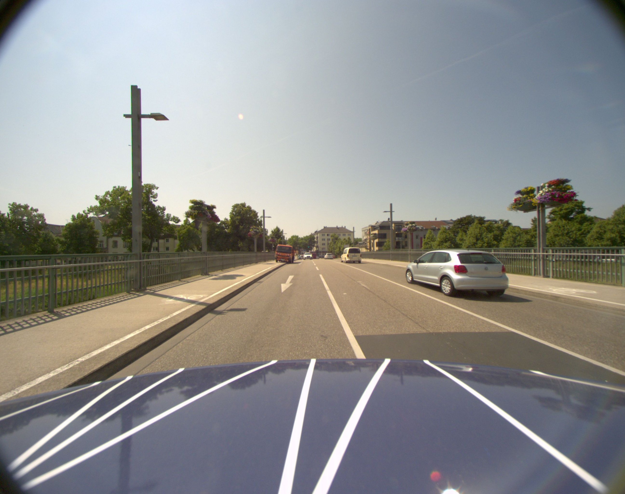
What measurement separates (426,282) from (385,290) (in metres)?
1.45

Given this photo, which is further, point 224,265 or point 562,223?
point 562,223

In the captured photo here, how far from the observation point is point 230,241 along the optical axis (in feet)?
189

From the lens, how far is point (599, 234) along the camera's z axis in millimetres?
44887

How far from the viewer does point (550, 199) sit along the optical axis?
346 inches

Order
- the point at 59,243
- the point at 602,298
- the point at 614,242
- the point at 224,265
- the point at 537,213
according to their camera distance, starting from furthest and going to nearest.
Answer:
1. the point at 59,243
2. the point at 614,242
3. the point at 224,265
4. the point at 537,213
5. the point at 602,298

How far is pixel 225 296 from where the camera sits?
24.4 feet

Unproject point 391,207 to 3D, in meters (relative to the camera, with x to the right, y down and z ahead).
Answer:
(9.51, -5.13, 26.83)

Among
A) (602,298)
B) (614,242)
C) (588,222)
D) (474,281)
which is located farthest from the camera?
(588,222)

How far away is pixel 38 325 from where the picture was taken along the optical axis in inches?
181

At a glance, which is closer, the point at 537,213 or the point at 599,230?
the point at 537,213

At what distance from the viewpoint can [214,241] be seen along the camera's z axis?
57130 mm

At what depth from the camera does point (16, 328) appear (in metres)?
4.41

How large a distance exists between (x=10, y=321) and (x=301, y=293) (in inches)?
265

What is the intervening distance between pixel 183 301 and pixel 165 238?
76620 millimetres

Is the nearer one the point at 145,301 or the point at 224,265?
the point at 145,301

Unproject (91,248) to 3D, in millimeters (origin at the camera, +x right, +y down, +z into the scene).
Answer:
(-54276, -324, 53661)

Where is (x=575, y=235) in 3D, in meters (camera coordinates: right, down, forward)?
(51.30, -2.67, 43.01)

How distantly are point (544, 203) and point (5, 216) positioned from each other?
89.3 meters

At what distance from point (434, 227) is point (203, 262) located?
7507 cm

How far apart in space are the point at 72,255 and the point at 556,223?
360ft

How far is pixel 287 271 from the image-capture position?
1679 cm

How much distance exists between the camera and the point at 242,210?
5777cm
